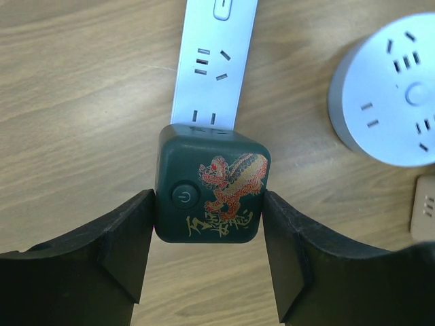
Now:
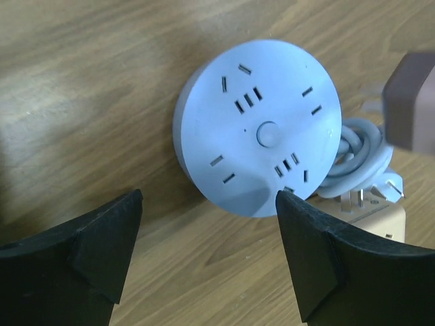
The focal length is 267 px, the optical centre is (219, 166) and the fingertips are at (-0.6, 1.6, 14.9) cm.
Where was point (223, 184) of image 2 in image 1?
[367, 128]
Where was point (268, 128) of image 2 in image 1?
[418, 88]
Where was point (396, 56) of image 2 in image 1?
out of view
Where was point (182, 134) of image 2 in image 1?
[345, 84]
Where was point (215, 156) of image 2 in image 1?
[366, 102]
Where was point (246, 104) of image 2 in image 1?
[403, 65]
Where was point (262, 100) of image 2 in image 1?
[419, 65]
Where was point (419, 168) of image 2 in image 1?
out of view
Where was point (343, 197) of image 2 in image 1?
out of view
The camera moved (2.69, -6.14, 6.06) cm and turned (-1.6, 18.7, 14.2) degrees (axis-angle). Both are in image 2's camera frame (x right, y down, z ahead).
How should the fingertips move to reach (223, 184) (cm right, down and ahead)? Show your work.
Same point in image 1: (367, 128)
Lens distortion: small
Without the rotation = (367, 128) rotated by (1.6, -18.7, -14.2) degrees = (256, 103)
Shift in y = 103 - 184 = -81 px
Pixels from centre = 103 - 166 = -63 px
Depth = (focal length × move down - pixels from centre × move ahead) / shift = (267 × (-6.14) - (-63) × 6.06) / (-81) = (-1639.38 - (-381.78)) / (-81) = -1257.6 / (-81) = 15.5 cm
Right of the camera = (x - centre x) × depth / focal length = (223 - 219) × 15.5 / 267 = 0.2 cm
Down from the camera = (y - centre y) × depth / focal length = (184 - 166) × 15.5 / 267 = 1.0 cm
Offset = (right, down, depth) - fingertips = (0.2, 1.0, 15.5) - (-0.6, 1.6, 14.9) = (0.8, -0.6, 0.6) cm
Between the fingers? maybe
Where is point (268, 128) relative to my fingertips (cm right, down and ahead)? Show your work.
Same point in image 1: (418, 88)
Lens distortion: small
Without the rotation = (418, 88) rotated by (1.6, -18.7, -14.2) degrees = (287, 62)
Shift in y = 62 - 128 = -66 px
Pixels from centre = 62 - 166 = -104 px
Depth = (focal length × move down - pixels from centre × move ahead) / shift = (267 × (-6.14) - (-104) × 6.06) / (-66) = (-1639.38 - (-630.24)) / (-66) = -1009.14 / (-66) = 15.3 cm
Right of the camera = (x - centre x) × depth / focal length = (268 - 219) × 15.3 / 267 = 2.8 cm
Down from the camera = (y - centre y) × depth / focal length = (128 - 166) × 15.3 / 267 = -2.2 cm
Offset = (right, down, depth) - fingertips = (2.8, -2.2, 15.3) - (-0.6, 1.6, 14.9) = (3.4, -3.8, 0.4) cm
Between the fingers? no
